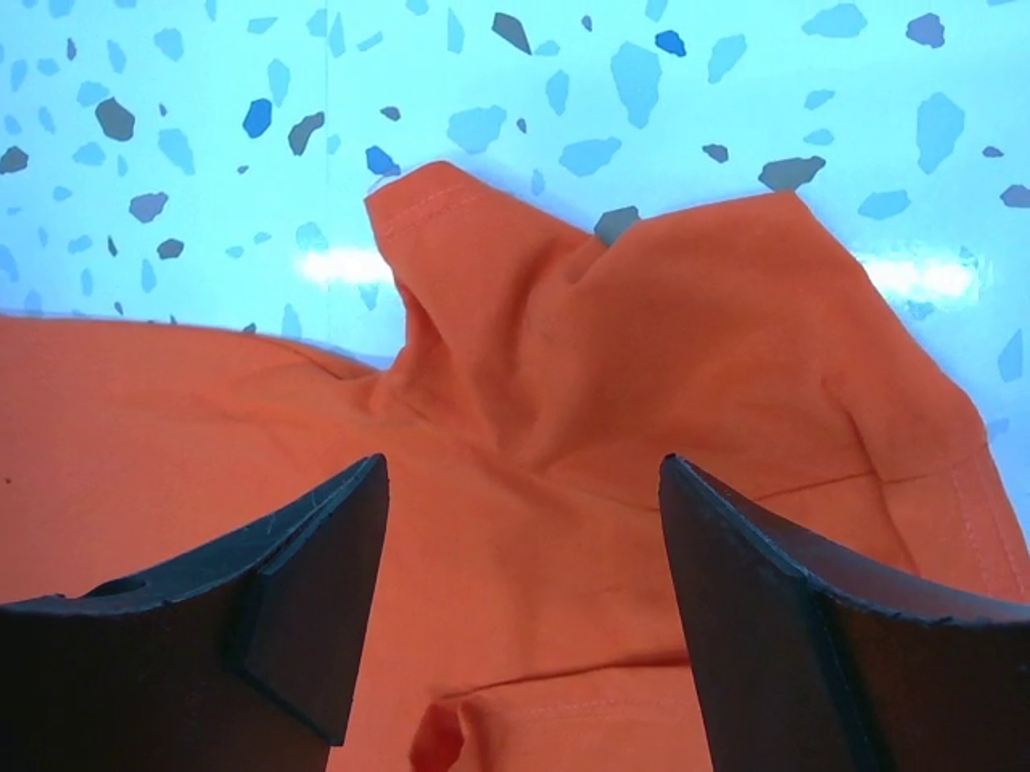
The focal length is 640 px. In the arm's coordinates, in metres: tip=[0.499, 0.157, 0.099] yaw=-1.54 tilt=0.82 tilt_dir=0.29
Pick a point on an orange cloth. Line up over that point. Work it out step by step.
Orange cloth: pixel (725, 338)
Going straight down, the gripper lands at: (584, 428)
Offset right in the picture ≈ 0.046 m
Offset up in the picture ≈ 0.032 m
Picture right, in the arm's axes = (cos(yaw), sin(yaw)) = (cos(-1.54), sin(-1.54)) = (0.031, -1.000)
Picture up, in the arm's axes = (-sin(yaw), cos(yaw)) = (1.000, 0.031)
Move = offset right × picture right + offset up × picture up = 0.046 × (0.031, -1.000) + 0.032 × (1.000, 0.031) = (0.033, -0.045) m
Goal = tip + move = (0.499, 0.157) + (0.033, -0.045) = (0.532, 0.112) m
Length of the move = √(0.033² + (-0.045)²) = 0.056 m
Lined up before moving (within 0.02 m)? 0.056 ≥ 0.02, so no
